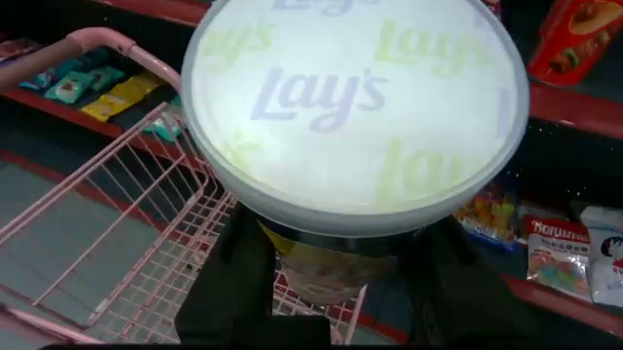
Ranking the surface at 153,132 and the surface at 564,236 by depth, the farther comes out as the surface at 153,132.
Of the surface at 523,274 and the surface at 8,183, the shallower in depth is the surface at 523,274.
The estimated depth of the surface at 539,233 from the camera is 0.71 meters.
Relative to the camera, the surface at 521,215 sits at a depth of 0.76 meters.
